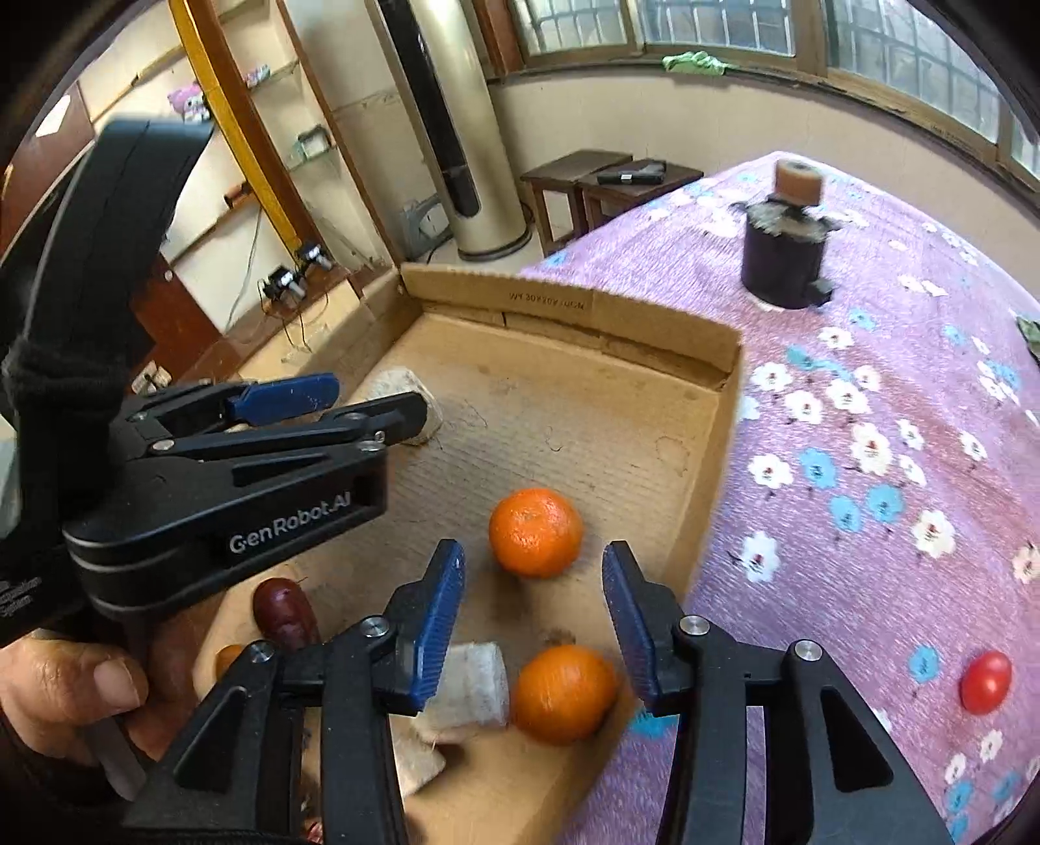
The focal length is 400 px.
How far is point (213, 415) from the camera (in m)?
0.125
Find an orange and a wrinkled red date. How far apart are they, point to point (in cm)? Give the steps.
Orange: at (536, 529), depth ≈ 13.5 cm
Wrinkled red date: at (283, 614), depth ≈ 13.0 cm
Offset across the image ≈ 11.0 cm
Depth offset = 13.5 − 13.0 = 0.5 cm
Straight-line distance = √(offset across the image² + depth offset²) = √(11.0² + 0.5²) = 11.0 cm
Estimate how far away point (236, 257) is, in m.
1.304
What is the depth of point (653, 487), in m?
0.163
